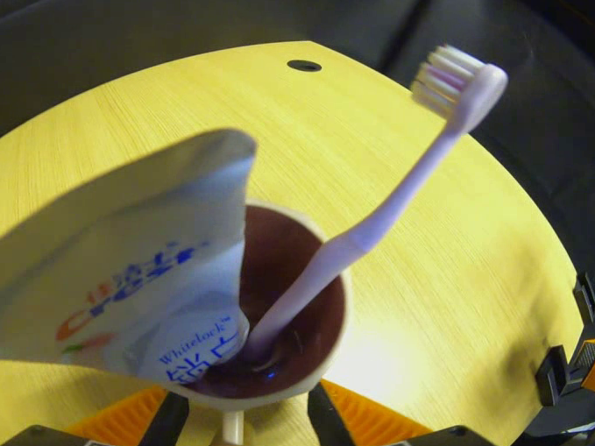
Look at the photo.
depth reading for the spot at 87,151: 24.3 centimeters
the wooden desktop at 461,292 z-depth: 23.6 centimeters
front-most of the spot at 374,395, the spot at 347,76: the spot at 374,395
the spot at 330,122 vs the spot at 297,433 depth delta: 18.0 centimeters
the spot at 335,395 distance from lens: 10.7 centimeters
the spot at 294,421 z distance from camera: 15.1 centimeters
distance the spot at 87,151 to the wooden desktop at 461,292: 42.9 centimeters
